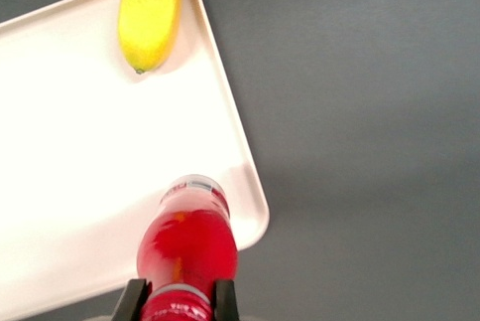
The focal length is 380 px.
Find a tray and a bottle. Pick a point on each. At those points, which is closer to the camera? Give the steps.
Tray: pixel (31, 154), depth ~ 35.3 cm
Bottle: pixel (187, 250), depth ~ 16.3 cm
Comparison: 16.3 < 35.3
Answer: bottle
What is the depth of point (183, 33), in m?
0.335
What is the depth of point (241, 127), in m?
0.350
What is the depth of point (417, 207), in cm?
36.8
